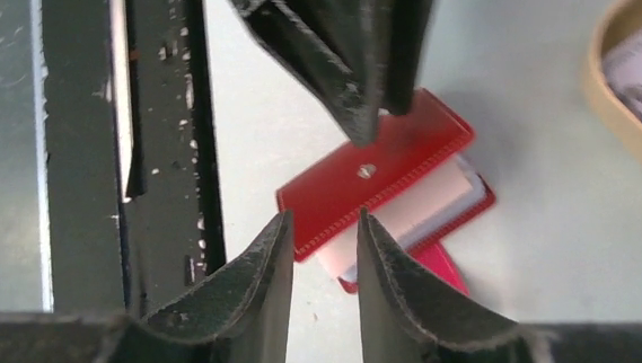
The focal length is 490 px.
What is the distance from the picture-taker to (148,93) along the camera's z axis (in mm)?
341

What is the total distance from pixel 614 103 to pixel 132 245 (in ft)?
0.982

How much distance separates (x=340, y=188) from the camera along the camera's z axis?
246 mm

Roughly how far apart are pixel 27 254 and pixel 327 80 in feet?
0.893

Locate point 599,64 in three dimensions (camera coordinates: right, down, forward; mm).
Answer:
(144, -60, 245)

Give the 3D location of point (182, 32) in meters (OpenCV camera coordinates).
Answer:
(-0.097, -0.105, 0.339)

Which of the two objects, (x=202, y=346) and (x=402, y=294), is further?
(x=402, y=294)

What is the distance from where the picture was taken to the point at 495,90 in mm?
283

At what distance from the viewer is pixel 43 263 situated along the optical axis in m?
0.347

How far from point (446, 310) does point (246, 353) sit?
0.107 ft

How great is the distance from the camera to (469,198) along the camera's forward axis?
0.264 meters

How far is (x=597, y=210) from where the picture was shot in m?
0.264

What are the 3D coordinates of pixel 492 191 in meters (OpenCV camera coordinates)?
(0.099, 0.005, 0.279)

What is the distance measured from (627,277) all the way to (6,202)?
16.20 inches

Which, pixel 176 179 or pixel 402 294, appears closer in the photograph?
pixel 402 294

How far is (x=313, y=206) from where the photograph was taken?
0.817ft

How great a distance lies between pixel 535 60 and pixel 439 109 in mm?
83

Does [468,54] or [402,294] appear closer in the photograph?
[402,294]

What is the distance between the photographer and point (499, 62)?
0.931 ft

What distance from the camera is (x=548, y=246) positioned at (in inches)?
10.61

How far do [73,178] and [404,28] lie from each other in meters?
0.258

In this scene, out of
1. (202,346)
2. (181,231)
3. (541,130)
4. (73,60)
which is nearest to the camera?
(202,346)

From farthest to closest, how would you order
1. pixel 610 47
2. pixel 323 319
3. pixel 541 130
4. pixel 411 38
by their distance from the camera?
pixel 323 319 → pixel 541 130 → pixel 610 47 → pixel 411 38
